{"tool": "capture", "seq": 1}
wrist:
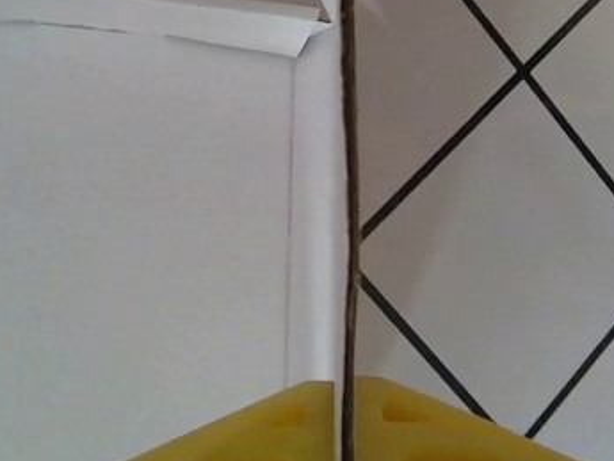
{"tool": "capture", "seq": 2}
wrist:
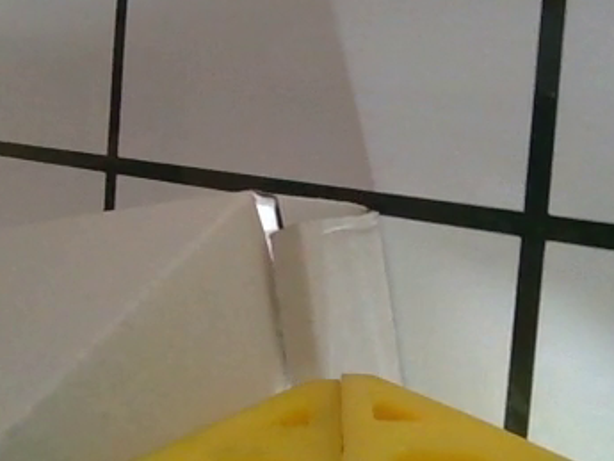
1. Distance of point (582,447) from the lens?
Approx. 10.7 cm.
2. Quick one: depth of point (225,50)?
Approx. 14.2 cm.
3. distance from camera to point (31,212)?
Approx. 18.5 cm.
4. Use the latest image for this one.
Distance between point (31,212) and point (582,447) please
Approx. 14.2 cm.
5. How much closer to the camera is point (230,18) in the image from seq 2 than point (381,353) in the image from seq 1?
10.8 cm.
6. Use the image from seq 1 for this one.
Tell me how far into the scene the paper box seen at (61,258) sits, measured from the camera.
Approx. 21.8 cm.
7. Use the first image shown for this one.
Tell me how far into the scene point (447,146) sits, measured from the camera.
Approx. 25.3 cm.
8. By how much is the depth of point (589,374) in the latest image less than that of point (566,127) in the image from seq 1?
16.1 cm.
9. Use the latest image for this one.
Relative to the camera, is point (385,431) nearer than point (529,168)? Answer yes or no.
Yes.
